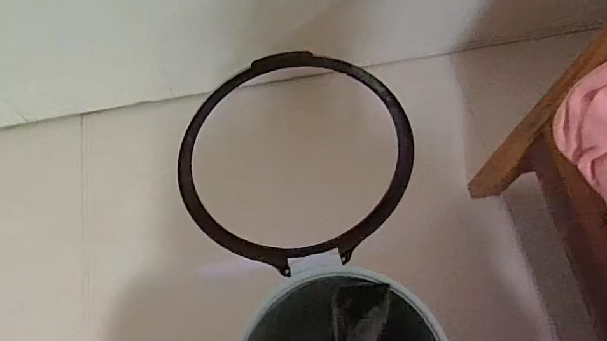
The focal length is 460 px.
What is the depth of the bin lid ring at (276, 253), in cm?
51.7
